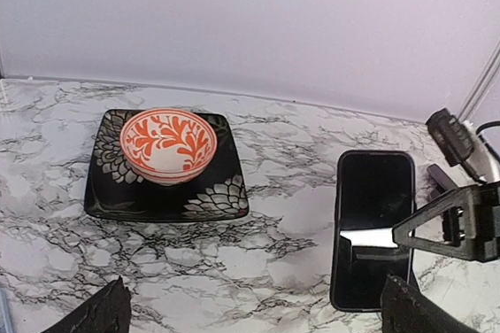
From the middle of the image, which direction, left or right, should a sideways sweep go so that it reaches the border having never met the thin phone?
Left.
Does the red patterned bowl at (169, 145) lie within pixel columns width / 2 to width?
No.
